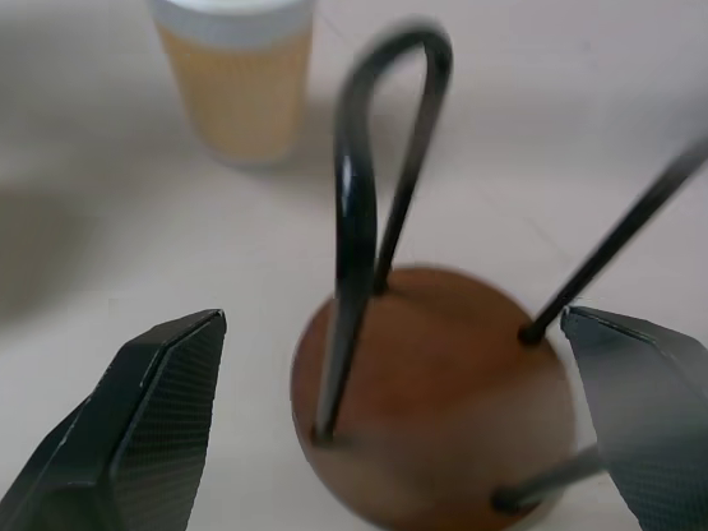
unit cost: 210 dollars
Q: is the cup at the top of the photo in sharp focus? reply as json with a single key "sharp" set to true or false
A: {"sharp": false}
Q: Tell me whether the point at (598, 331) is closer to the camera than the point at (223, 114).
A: Yep
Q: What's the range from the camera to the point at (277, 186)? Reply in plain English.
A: Roughly 9.9 in from the viewpoint.
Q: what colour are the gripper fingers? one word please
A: black
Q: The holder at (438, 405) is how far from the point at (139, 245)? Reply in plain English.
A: Approximately 5.7 in.
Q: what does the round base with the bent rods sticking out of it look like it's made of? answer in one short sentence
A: it looks like it's made of wood.
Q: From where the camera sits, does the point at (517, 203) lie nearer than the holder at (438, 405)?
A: Nope
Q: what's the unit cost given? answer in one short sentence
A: the unit cost is 210 dollars.
